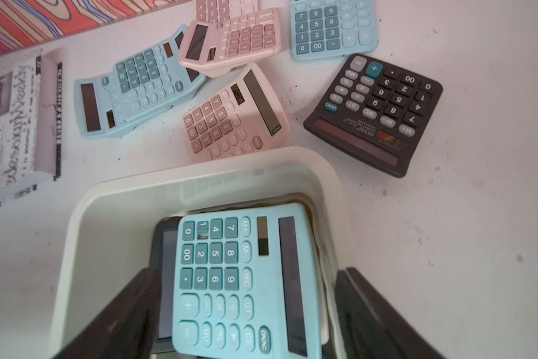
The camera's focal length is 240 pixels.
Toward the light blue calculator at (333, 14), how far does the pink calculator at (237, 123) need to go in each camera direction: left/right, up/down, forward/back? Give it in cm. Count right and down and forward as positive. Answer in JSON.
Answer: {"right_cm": 14.1, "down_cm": -15.3, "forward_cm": 2.5}
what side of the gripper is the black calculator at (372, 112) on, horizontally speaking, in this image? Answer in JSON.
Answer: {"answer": "right"}
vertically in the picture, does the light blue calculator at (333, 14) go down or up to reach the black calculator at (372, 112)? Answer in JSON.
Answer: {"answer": "down"}
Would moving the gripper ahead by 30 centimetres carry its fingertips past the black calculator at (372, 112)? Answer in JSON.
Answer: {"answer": true}
